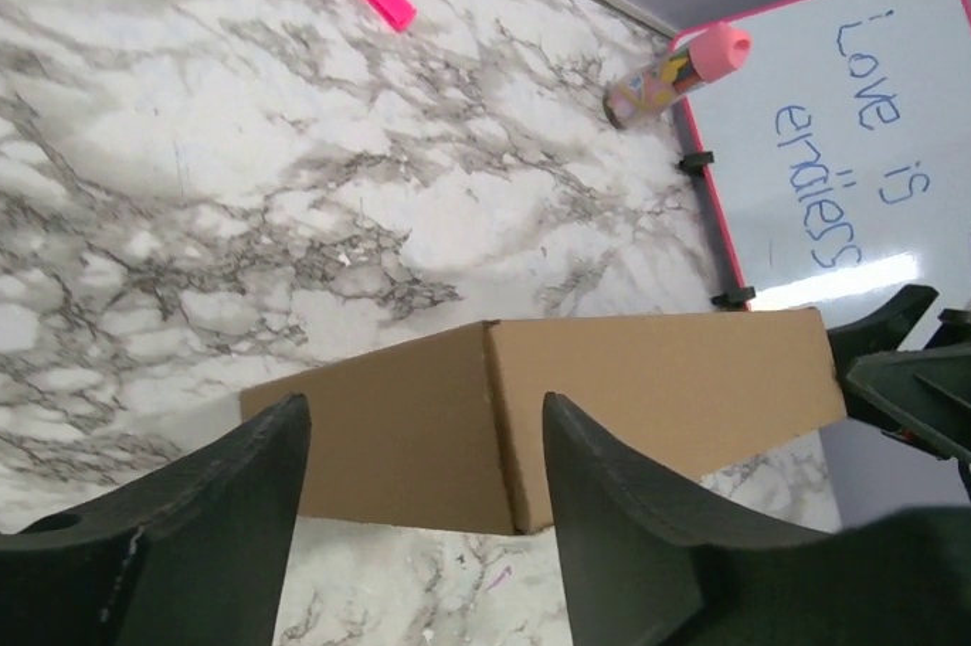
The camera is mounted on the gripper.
In the photo, the pink highlighter seen at (391,13) is found to the left of the gripper.
For the fingers to line up with the box seen at (709,386), the hand should shift 10.9 cm to the right.
